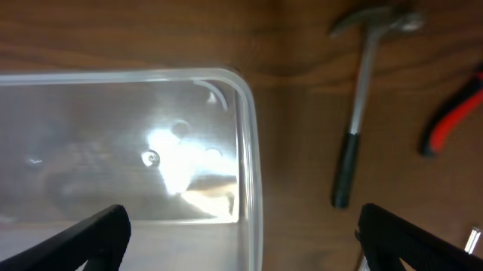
How should I move — left/right, up/down — so the gripper aims at the pliers?
right by 0.191 metres; up by 0.011 metres

To get my fingers lined up with the container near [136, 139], which way and how far do I move sideways?
left by 0.099 metres

In this picture, how far from the camera is the container?
0.234 metres

need to line up on the hammer, how much each way
right by 0.111 metres; up by 0.075 metres

how far do the fingers have to go forward to get to the hammer
0.133 metres

Advance the TCP 0.05 metres along its approach direction: would it remain short of the pliers?
yes

